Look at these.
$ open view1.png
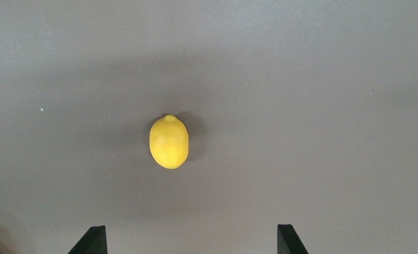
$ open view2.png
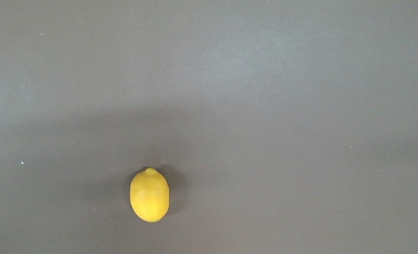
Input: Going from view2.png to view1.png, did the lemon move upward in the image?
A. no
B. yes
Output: B. yes
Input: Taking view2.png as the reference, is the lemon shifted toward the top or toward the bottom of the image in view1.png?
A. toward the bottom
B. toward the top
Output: B. toward the top
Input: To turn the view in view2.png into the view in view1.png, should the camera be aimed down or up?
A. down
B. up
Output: A. down
